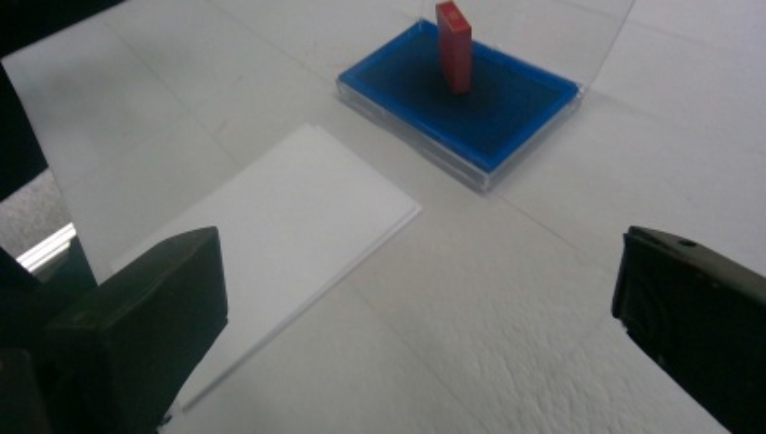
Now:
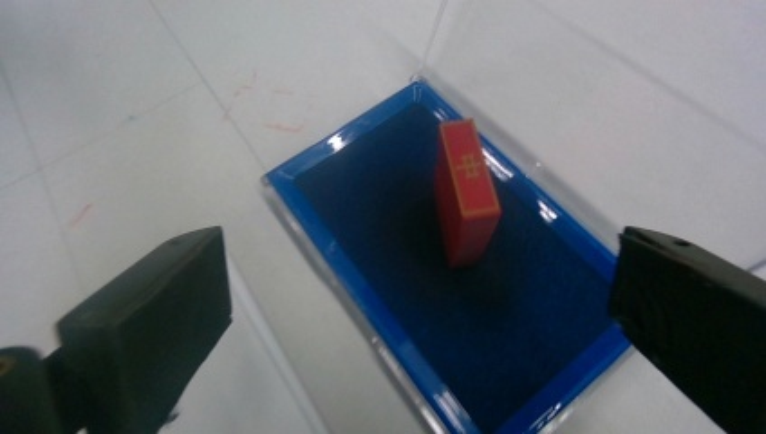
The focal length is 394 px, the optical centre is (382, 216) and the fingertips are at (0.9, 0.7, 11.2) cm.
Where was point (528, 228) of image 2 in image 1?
[495, 72]
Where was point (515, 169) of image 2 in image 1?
[484, 47]
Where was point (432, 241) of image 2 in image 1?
[443, 86]
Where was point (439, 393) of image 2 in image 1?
[466, 149]
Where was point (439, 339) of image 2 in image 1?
[459, 127]
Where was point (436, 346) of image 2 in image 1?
[458, 130]
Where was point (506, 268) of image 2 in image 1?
[486, 90]
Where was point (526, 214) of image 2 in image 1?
[493, 66]
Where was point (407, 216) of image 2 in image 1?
[426, 79]
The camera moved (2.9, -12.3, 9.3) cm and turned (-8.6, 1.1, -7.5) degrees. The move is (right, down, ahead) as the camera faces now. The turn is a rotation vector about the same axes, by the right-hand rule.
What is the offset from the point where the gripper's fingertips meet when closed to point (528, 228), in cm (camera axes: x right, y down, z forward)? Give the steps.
Match in image 1: (495, 72)
Lens distortion: small
With the camera's turn undone = (495, 72) rotated by (8.6, -1.1, 7.5) degrees = (517, 19)
Parallax in y = 19 - 228 = -209 px
Pixels from centre = 19 - 216 = -197 px
Depth = (focal length × move down - pixels from centre × move ahead) / parallax = (394 × (-12.3) - (-197) × 9.3) / (-209) = (-4846.2 - (-1832.1)) / (-209) = -3014.1 / (-209) = 14.4 cm
Right of the camera = (x - centre x) × depth / focal length = (528 - 382) × 14.4 / 394 = 5.3 cm
Down from the camera = (y - centre y) × depth / focal length = (228 - 216) × 14.4 / 394 = 0.4 cm
Offset = (right, down, depth) - fingertips = (5.3, 0.4, 14.4) - (0.9, 0.7, 11.2) = (4.4, -0.3, 3.2) cm
Would closing now pinch that exact spot? no
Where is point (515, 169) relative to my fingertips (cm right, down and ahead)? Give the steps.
Match in image 1: (484, 47)
Lens distortion: small
With the camera's turn undone = (484, 47) rotated by (8.6, -1.1, 7.5) degrees = (510, -11)
Parallax in y = -11 - 169 = -180 px
Pixels from centre = -11 - 216 = -227 px
Depth = (focal length × move down - pixels from centre × move ahead) / parallax = (394 × (-12.3) - (-227) × 9.3) / (-180) = (-4846.2 - (-2111.1)) / (-180) = -2735.1 / (-180) = 15.2 cm
Right of the camera = (x - centre x) × depth / focal length = (515 - 382) × 15.2 / 394 = 5.1 cm
Down from the camera = (y - centre y) × depth / focal length = (169 - 216) × 15.2 / 394 = -1.8 cm
Offset = (right, down, depth) - fingertips = (5.1, -1.8, 15.2) - (0.9, 0.7, 11.2) = (4.2, -2.5, 4.0) cm
Would closing now pinch that exact spot? no
